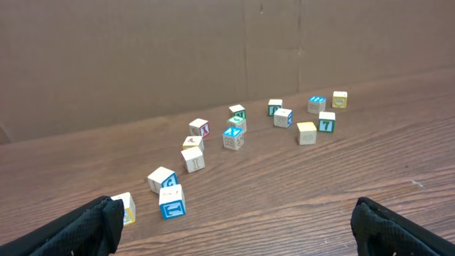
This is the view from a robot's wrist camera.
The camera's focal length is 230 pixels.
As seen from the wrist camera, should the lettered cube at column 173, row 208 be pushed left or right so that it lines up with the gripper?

right

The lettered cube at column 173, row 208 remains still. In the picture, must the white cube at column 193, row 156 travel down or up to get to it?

down

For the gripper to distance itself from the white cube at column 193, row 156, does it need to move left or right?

right

